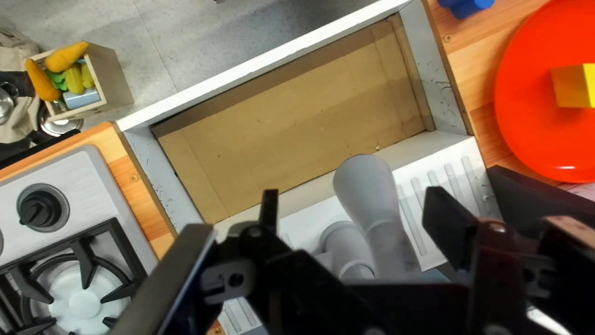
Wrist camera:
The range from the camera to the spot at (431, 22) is 32.5 centimetres.
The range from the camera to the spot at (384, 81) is 42.5 centimetres.
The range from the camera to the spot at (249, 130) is 43.8 centimetres.
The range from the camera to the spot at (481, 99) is 33.5 centimetres.
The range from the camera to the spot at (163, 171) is 41.8 centimetres.
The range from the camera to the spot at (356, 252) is 31.7 centimetres.
